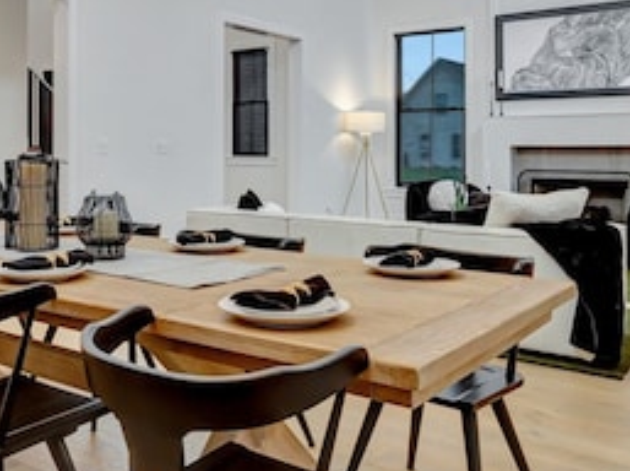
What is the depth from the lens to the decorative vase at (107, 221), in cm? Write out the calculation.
Edge pixels: (95, 190), (95, 260)
True size across the view ≈ 20.7 cm
Size in the image = 260 - 190 = 70 px
Focal length ≈ 760 px
Depth = focal length · true size / size in the image = 760 · 20.7 / 70 = 224.7 cm
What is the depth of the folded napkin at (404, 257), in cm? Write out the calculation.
Edge pixels: (364, 257), (435, 257)
True size across the view ≈ 19.0 cm
Size in the image = 435 - 364 = 71 px
Depth = focal length · true size / size in the image = 760 · 19.0 / 71 = 203.4 cm
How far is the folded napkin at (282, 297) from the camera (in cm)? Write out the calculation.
Edge pixels: (239, 306), (331, 286)
True size across the view ≈ 19.1 cm
Size in the image = √((331 - 239)² + (306 - 286)²) = 94 px
Depth = focal length · true size / size in the image = 760 · 19.1 / 94 = 154.4 cm
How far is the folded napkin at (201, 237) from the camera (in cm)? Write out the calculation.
Edge pixels: (175, 237), (236, 237)
True size across the view ≈ 19.8 cm
Size in the image = 236 - 175 = 61 px
Depth = focal length · true size / size in the image = 760 · 19.8 / 61 = 246.7 cm
